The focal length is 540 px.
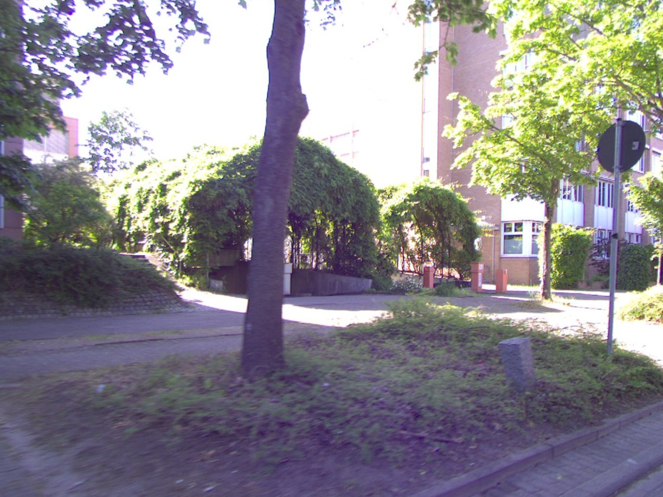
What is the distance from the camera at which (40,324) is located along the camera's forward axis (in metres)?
9.17

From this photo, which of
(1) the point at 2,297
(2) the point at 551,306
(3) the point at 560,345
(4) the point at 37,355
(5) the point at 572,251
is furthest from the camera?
(5) the point at 572,251

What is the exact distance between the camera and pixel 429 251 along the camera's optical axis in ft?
120

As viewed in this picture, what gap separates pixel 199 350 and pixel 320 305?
23.6 ft

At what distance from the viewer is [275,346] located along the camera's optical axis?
21.0ft

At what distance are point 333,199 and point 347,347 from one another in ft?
50.0

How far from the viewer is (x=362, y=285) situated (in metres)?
23.7

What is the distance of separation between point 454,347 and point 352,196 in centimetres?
1591

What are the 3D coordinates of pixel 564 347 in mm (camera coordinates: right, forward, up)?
(2793, 6515, -1149)

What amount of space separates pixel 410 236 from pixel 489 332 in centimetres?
2618

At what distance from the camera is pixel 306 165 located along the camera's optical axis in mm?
20741

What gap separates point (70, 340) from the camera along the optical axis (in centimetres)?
776

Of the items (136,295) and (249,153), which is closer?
(136,295)

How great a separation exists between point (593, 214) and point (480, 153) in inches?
963

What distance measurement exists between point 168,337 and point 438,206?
23.4m

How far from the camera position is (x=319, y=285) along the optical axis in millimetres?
25966

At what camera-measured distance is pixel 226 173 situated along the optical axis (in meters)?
18.4

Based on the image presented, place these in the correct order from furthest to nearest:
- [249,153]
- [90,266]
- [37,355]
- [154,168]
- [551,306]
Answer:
[154,168], [249,153], [551,306], [90,266], [37,355]

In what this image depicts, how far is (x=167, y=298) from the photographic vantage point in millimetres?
12320

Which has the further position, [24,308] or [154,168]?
[154,168]

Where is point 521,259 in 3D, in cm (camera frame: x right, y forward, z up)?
(1172, 3357, -67)

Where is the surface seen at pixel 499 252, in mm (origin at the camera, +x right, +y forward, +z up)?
(10695, 34624, -241)
